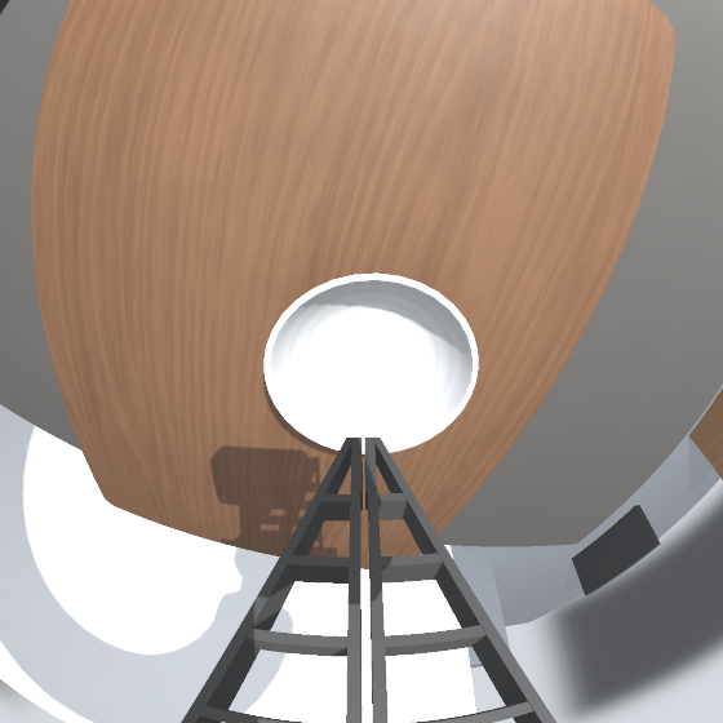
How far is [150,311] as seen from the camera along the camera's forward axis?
0.534 ft

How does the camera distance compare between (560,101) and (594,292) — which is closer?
(560,101)

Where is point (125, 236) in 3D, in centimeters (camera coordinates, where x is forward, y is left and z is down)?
(13.9, 12.8, -6.7)

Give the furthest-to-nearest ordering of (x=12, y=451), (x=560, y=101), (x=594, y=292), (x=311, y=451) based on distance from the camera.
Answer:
(x=12, y=451) > (x=311, y=451) > (x=594, y=292) > (x=560, y=101)

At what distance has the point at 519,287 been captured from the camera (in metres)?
0.157

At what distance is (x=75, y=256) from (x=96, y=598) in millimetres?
537

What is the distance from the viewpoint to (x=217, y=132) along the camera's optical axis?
0.381 feet

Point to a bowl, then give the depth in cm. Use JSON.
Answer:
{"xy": [371, 362], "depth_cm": 17.6}

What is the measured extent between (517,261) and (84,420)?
13.27 inches

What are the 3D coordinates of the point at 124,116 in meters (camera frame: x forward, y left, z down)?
(0.104, 0.120, -0.124)

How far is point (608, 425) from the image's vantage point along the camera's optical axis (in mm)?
214

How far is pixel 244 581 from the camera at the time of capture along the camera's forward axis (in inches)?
17.96

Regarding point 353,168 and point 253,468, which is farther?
point 253,468

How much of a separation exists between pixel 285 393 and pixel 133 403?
0.129m

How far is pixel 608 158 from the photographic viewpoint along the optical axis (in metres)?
0.115

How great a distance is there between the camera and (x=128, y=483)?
254 millimetres

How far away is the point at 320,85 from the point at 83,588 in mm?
684

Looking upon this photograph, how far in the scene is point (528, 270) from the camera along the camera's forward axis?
152mm
